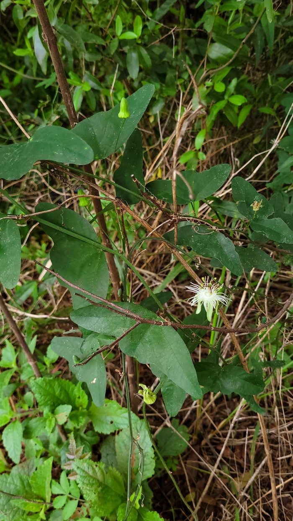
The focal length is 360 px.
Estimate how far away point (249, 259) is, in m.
0.313
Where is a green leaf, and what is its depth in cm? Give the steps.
Pixel: (144, 341)
Endpoints: (80, 308), (200, 394)
Apparent size = √((200 − 80)² + (394 − 308)²) = 148 px
True size ≈ 10.6 cm
Distance from the camera = focal length × true size / apparent size = 360 × 10.6 / 148 = 25.8 cm
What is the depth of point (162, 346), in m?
0.255
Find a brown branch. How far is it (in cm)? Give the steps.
Pixel: (106, 346)
Endpoints: (74, 367), (140, 322)
Apparent size = √((140 − 74)² + (367 − 322)²) = 80 px
True size ≈ 5.5 cm
Distance from the camera = focal length × true size / apparent size = 360 × 5.5 / 80 = 24.8 cm
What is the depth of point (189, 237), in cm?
28.9
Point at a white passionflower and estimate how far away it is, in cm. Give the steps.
Pixel: (207, 296)
Endpoints: (191, 283), (226, 305)
Apparent size = √((226 − 191)² + (305 − 283)²) = 41 px
True size ≈ 3.0 cm
Distance from the camera = focal length × true size / apparent size = 360 × 3.0 / 41 = 26.3 cm
